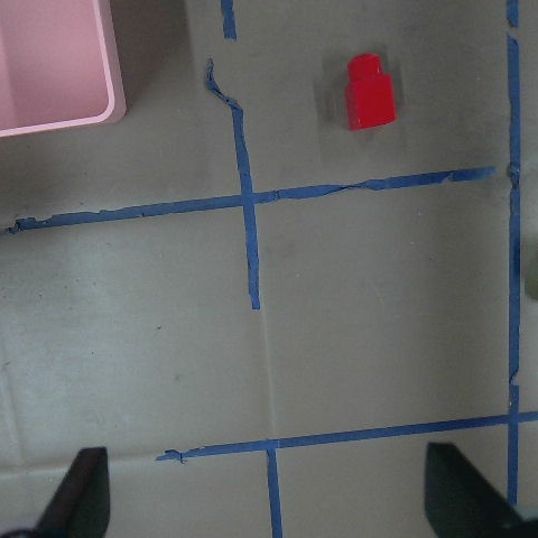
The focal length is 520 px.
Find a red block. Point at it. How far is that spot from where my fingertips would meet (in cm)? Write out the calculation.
Where the fingertips would meet: at (263, 456), depth ≈ 16.0 cm
Red block: at (369, 93), depth ≈ 41.8 cm
Forward = object depth - fingertip depth = 41.8 - 16.0 = 25.8 cm
Right of the fingertips ≈ 10.4 cm
Down from the fingertips ≈ -19.8 cm
Distance = √(forward² + right² + down²) = √(25.8² + 10.4² + (-19.8)²) = 34.1 cm
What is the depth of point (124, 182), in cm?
46.0
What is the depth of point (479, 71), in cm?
44.5
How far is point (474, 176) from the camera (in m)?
0.46
